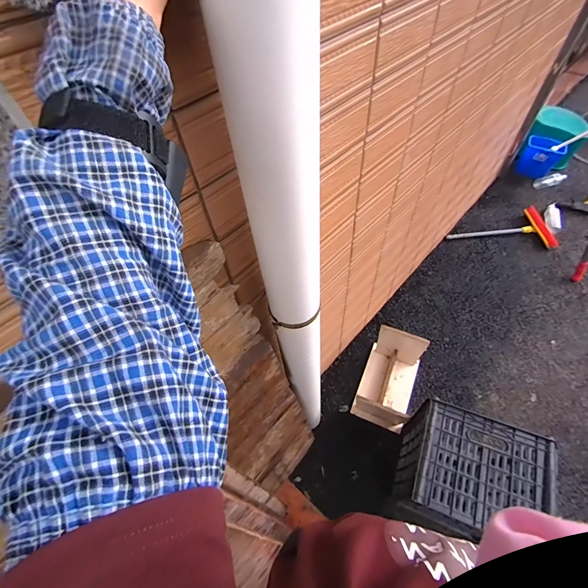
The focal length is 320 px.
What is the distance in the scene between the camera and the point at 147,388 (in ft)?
0.497

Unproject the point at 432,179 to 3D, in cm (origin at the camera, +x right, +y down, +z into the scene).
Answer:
(48.4, -40.2, 111.7)

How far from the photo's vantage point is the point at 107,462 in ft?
0.440

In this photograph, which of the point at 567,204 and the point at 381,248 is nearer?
the point at 381,248

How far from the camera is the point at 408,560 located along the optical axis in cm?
24.3

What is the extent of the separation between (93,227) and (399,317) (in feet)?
5.176

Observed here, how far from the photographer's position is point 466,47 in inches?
30.92

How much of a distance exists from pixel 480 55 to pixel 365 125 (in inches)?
20.66

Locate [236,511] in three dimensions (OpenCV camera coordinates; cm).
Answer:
(-13.5, 51.2, 75.4)

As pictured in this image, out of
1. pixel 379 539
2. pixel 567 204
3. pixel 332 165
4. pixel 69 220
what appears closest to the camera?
pixel 69 220

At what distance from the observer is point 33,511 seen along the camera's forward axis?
13.0 cm

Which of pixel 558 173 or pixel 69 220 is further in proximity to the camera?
pixel 558 173

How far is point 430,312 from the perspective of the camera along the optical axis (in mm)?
1607

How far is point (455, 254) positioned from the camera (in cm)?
178.2

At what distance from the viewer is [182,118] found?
372 millimetres

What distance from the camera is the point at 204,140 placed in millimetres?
407

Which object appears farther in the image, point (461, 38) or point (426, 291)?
point (426, 291)

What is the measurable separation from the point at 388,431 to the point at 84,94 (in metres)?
1.402

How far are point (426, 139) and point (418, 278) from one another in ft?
3.042

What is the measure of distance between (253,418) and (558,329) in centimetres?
151.6

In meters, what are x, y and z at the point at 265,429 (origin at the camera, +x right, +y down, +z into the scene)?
(-0.079, 0.374, 0.882)

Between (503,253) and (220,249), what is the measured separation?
182.2cm

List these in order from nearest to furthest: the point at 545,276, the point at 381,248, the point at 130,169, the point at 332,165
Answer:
the point at 130,169
the point at 332,165
the point at 381,248
the point at 545,276
